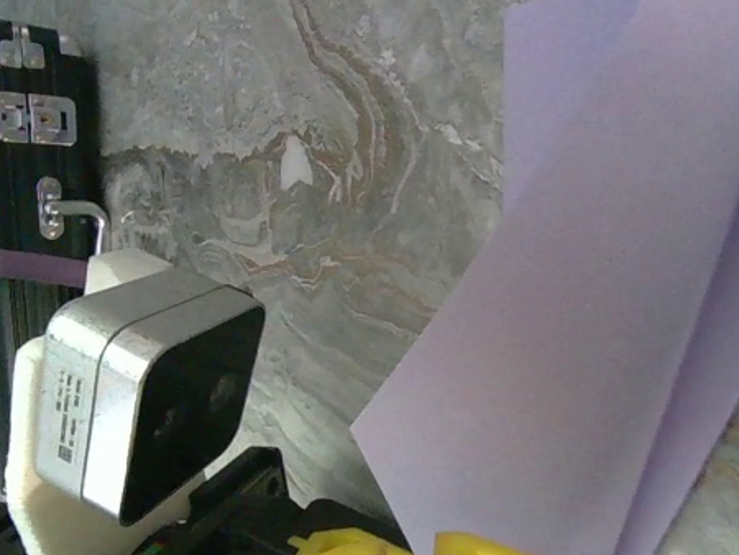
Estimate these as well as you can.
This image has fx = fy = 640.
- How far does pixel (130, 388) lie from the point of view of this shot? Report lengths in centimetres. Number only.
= 11.3
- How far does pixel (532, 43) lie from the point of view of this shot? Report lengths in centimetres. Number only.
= 13.5
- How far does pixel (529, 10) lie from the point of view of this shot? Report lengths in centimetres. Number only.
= 13.5
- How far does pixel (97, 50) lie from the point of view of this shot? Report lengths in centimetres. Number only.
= 40.8
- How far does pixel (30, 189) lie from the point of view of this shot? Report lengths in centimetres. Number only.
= 39.1
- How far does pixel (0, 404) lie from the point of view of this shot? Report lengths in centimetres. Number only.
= 40.8
